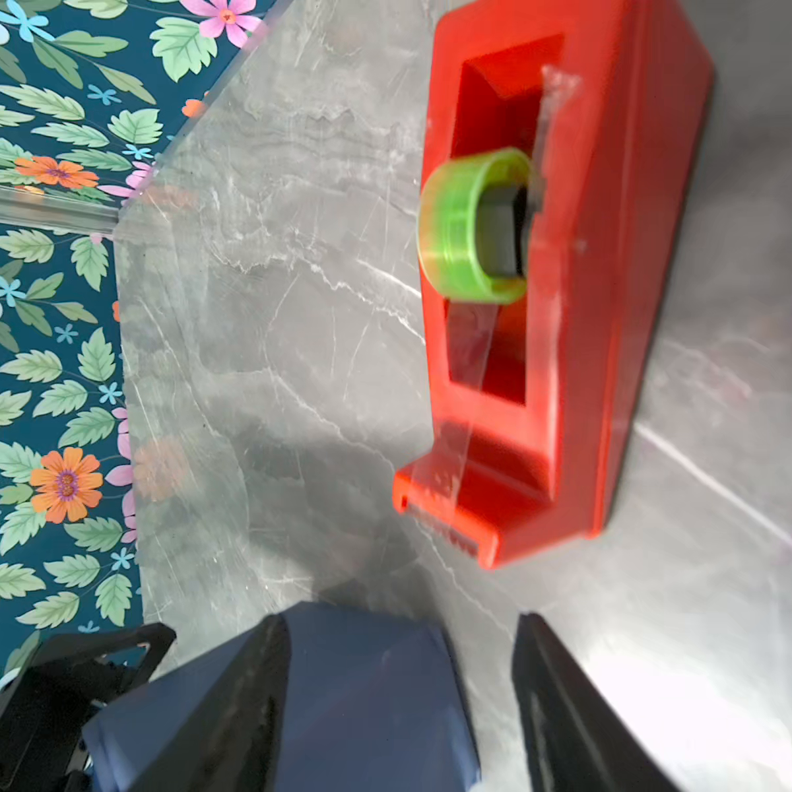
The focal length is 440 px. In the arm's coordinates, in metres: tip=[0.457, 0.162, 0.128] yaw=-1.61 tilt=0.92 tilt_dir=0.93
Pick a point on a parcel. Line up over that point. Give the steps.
Parcel: at (365, 693)
Going straight down, the gripper lands at: (538, 559)
Gap right in the picture ~ -0.084 m
Gap up in the picture ~ -0.078 m
Picture right, in the arm's axes = (cos(yaw), sin(yaw)) = (cos(-1.61), sin(-1.61)) = (-0.039, -0.999)
Picture up, in the arm's axes = (-sin(yaw), cos(yaw)) = (0.999, -0.039)
Move = gap right * picture right + gap up * picture up = -0.084 * (-0.039, -0.999) + (-0.078) * (0.999, -0.039) = (-0.075, 0.087) m
Goal = tip + move = (0.457, 0.162) + (-0.075, 0.087) = (0.382, 0.249) m
Length of the move = sqrt((-0.075)**2 + 0.087**2) = 0.115 m
Lined up before the move (within 0.02 m)? 0.115 >= 0.02, so no
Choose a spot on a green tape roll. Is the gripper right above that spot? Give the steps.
Green tape roll: at (467, 226)
Going straight down, the gripper lands at: (538, 559)
Gap right in the picture ~ 0.000 m
Gap up in the picture ~ 0.088 m
Picture right, in the arm's axes = (cos(yaw), sin(yaw)) = (cos(-1.61), sin(-1.61)) = (-0.039, -0.999)
Picture up, in the arm's axes = (-sin(yaw), cos(yaw)) = (0.999, -0.039)
Move = gap right * picture right + gap up * picture up = 0.000 * (-0.039, -0.999) + 0.088 * (0.999, -0.039) = (0.088, -0.003) m
Goal = tip + move = (0.457, 0.162) + (0.088, -0.003) = (0.545, 0.159) m
Length of the move = sqrt(0.088**2 + (-0.003)**2) = 0.088 m
Lined up (within 0.02 m)? 0.088 >= 0.02, so no
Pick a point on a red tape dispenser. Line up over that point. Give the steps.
Red tape dispenser: at (593, 309)
Going straight down, the gripper lands at: (538, 559)
Gap right in the picture ~ 0.018 m
Gap up in the picture ~ 0.069 m
Picture right, in the arm's axes = (cos(yaw), sin(yaw)) = (cos(-1.61), sin(-1.61)) = (-0.039, -0.999)
Picture up, in the arm's axes = (-sin(yaw), cos(yaw)) = (0.999, -0.039)
Move = gap right * picture right + gap up * picture up = 0.018 * (-0.039, -0.999) + 0.069 * (0.999, -0.039) = (0.068, -0.021) m
Goal = tip + move = (0.457, 0.162) + (0.068, -0.021) = (0.525, 0.141) m
Length of the move = sqrt(0.068**2 + (-0.021)**2) = 0.071 m
Lined up before the move (within 0.02 m)? 0.071 >= 0.02, so no
